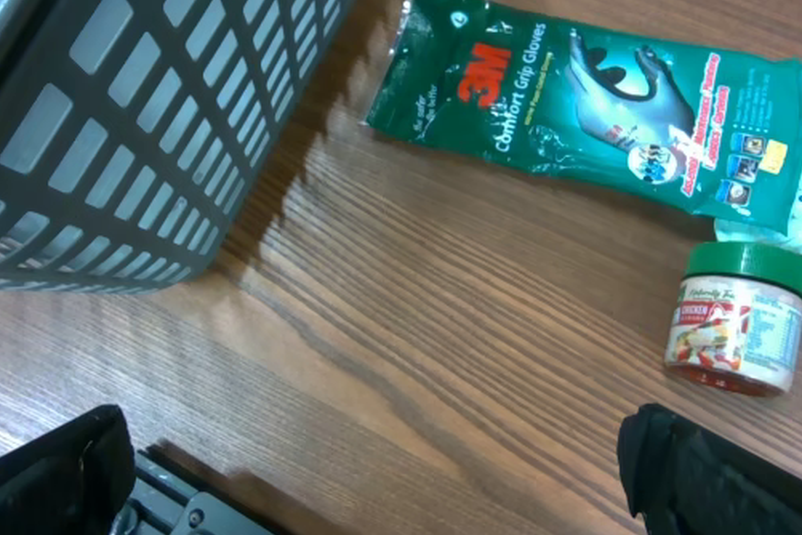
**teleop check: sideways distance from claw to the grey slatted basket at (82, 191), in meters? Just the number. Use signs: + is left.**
+0.109

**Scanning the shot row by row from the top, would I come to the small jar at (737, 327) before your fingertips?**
yes

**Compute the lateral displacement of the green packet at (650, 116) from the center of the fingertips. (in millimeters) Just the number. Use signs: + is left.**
-191

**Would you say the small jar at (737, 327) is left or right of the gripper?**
right

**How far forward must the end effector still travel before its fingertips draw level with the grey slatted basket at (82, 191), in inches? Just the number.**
4.2

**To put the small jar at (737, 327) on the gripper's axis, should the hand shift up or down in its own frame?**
down

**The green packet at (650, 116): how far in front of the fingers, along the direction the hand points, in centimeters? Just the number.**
30.4

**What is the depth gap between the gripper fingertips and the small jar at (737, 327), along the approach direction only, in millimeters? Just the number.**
183

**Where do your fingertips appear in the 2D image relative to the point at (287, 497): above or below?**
above

